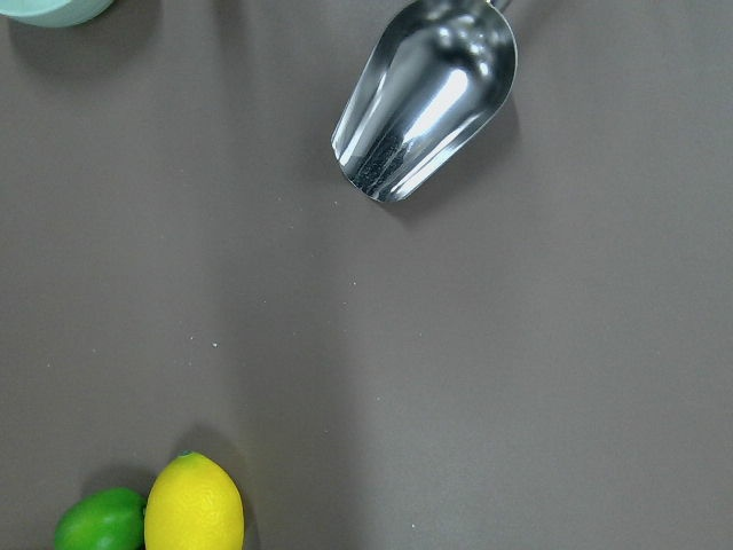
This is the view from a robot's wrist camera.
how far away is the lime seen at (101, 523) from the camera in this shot 14.5in
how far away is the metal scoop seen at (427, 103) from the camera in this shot 14.8in
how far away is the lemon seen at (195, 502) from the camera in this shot 13.9in
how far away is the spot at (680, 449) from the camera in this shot 14.6in
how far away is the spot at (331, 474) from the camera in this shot 15.7in
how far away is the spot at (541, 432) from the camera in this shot 15.1in
